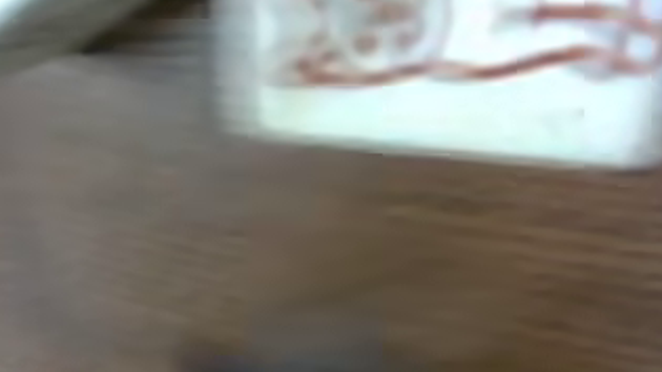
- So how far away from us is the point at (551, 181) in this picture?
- 8.1 cm from the camera.
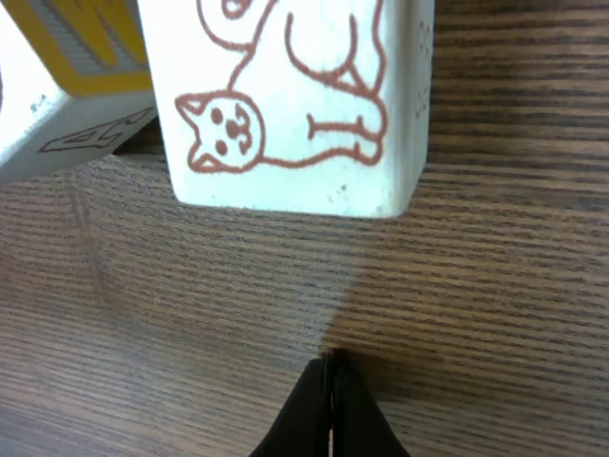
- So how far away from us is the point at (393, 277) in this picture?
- 8.3 cm from the camera.
